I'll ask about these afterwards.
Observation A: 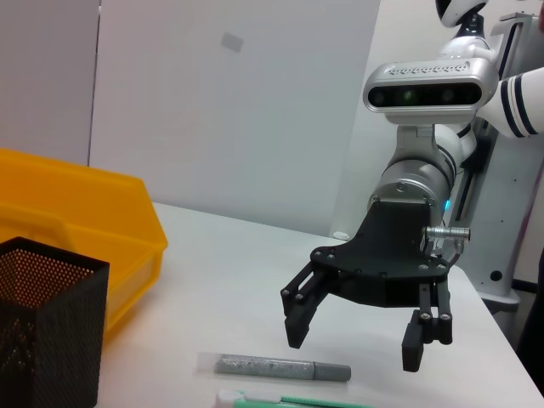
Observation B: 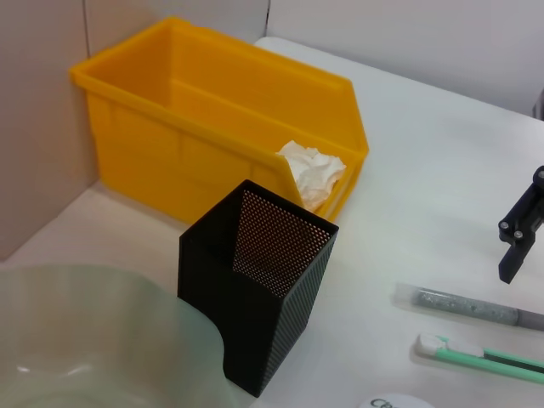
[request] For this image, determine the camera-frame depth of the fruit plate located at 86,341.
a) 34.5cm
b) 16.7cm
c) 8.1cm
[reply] a
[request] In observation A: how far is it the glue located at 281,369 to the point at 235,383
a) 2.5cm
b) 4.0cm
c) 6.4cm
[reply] b
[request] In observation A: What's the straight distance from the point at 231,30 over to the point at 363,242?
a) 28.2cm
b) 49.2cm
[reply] b
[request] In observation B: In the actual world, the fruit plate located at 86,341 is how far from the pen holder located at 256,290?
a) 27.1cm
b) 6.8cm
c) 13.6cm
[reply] c
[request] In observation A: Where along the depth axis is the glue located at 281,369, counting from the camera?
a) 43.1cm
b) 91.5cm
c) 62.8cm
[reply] a
